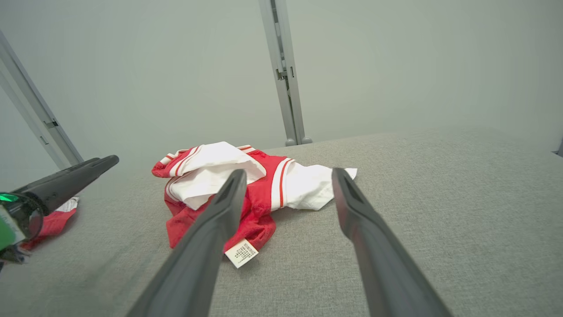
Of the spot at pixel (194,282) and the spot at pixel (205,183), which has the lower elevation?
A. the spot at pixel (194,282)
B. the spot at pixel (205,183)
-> B. the spot at pixel (205,183)
